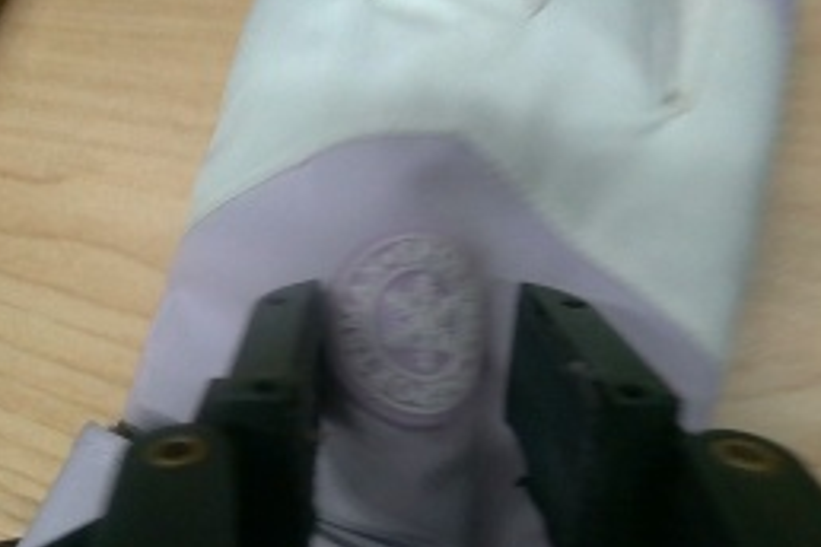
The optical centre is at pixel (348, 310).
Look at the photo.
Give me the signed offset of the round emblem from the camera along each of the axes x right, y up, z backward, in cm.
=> [0.8, 0.3, -9.3]
